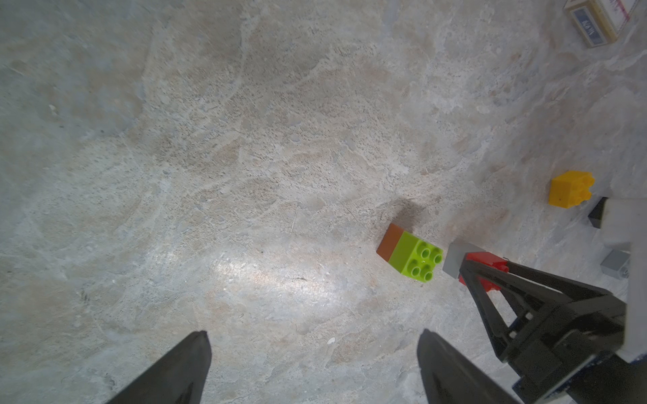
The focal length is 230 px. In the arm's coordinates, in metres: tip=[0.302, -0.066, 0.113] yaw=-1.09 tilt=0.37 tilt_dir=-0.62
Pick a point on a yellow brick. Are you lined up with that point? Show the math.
Yellow brick: at (569, 186)
Spot straight below the gripper: (275, 242)
Error right in the picture ≈ 0.326 m
Error up in the picture ≈ 0.028 m
Picture right, in the arm's axes = (cos(yaw), sin(yaw)) = (cos(-1.09), sin(-1.09)) = (0.462, -0.887)
Picture up, in the arm's axes = (-sin(yaw), cos(yaw)) = (0.887, 0.462)
Move = error right × picture right + error up × picture up = 0.326 × (0.462, -0.887) + 0.028 × (0.887, 0.462) = (0.175, -0.276) m
Goal = tip + move = (0.302, -0.066) + (0.175, -0.276) = (0.477, -0.342) m
Distance to move = √(0.175² + (-0.276)²) = 0.327 m
Lined up (within 0.02 m)? 0.327 ≥ 0.02, so no
